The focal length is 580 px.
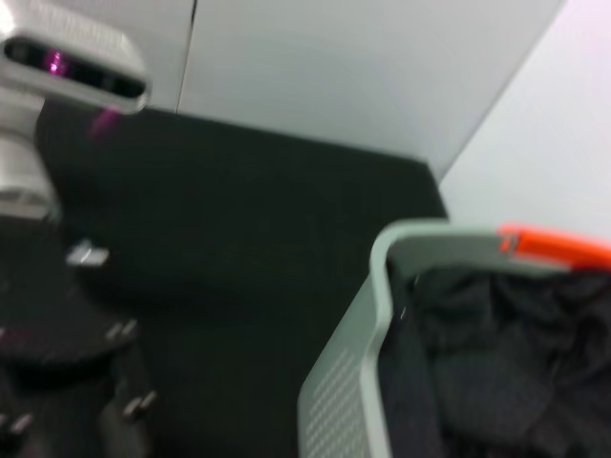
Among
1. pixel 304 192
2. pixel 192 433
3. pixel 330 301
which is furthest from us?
pixel 304 192

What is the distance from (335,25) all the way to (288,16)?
0.052 metres

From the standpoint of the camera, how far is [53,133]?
59.6 centimetres

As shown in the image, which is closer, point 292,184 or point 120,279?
point 120,279

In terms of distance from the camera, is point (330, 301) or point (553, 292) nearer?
point (553, 292)

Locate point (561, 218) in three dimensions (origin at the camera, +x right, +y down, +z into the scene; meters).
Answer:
(0.260, -0.013, 0.607)

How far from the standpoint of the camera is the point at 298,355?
53.2 centimetres

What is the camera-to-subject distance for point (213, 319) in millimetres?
524

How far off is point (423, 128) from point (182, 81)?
31.3 cm

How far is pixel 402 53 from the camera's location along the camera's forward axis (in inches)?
26.35

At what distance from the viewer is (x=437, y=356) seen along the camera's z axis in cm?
38.7

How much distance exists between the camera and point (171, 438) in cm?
44.0

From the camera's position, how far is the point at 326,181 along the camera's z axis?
0.710 meters

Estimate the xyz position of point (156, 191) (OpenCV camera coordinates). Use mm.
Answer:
(-161, -40, 598)

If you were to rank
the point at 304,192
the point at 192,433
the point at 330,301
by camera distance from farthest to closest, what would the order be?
the point at 304,192
the point at 330,301
the point at 192,433

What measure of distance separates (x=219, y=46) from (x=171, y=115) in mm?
104

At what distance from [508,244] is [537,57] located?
0.336 meters

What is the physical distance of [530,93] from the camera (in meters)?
0.680

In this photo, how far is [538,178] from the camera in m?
0.648

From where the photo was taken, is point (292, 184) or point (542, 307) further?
point (292, 184)

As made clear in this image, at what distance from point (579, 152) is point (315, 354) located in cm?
33.8

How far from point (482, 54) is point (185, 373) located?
0.490m

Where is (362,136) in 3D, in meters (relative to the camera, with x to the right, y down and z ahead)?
(0.066, -0.123, 0.760)
